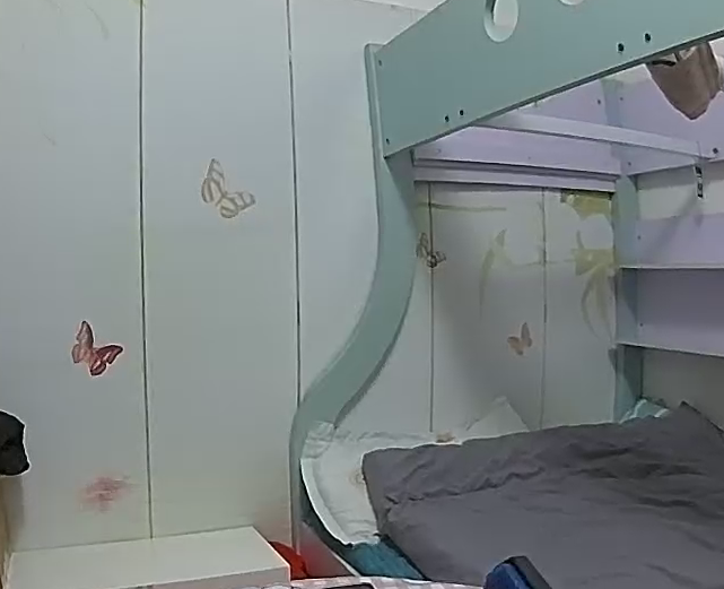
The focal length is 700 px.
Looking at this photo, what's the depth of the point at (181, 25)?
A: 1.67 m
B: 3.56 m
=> A: 1.67 m
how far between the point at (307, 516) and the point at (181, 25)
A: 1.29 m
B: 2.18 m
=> A: 1.29 m
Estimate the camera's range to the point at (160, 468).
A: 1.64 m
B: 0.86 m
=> A: 1.64 m
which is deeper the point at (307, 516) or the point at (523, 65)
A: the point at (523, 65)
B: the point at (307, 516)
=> B: the point at (307, 516)
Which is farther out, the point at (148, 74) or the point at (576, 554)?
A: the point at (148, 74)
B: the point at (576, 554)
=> A: the point at (148, 74)
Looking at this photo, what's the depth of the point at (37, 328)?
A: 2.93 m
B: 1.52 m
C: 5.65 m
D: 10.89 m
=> B: 1.52 m
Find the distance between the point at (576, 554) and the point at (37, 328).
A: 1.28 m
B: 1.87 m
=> A: 1.28 m
